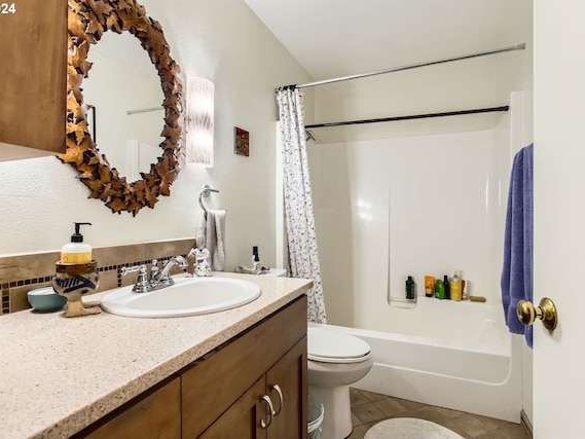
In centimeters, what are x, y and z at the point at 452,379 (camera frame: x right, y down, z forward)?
(93, 93, 187)

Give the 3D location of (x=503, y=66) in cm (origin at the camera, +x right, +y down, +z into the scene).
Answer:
(160, -116, 246)

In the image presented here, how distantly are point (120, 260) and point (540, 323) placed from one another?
49.1 inches

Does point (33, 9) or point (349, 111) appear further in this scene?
point (349, 111)

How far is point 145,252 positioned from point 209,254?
0.28m

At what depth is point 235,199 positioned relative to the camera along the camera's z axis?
1918 mm

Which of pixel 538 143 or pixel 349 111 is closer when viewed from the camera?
pixel 538 143

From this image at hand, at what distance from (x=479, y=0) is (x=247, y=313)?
2.23m

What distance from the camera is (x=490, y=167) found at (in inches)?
102

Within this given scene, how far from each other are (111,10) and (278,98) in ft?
4.13

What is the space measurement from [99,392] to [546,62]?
1030mm

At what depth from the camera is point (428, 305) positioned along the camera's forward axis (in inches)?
106

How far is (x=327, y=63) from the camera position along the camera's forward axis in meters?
2.74

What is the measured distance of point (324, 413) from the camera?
1.62 metres

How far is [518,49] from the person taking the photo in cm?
185

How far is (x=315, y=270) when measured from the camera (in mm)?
2302

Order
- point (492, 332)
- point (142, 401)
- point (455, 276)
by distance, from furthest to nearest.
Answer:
point (455, 276) > point (492, 332) > point (142, 401)

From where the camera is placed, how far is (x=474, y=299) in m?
2.60

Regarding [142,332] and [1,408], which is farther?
[142,332]

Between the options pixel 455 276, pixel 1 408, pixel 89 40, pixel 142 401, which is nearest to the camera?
pixel 1 408

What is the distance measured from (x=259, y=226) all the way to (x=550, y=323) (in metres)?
1.68

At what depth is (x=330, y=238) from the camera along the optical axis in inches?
124

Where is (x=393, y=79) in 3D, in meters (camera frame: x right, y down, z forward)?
(0.92, -1.27, 2.96)
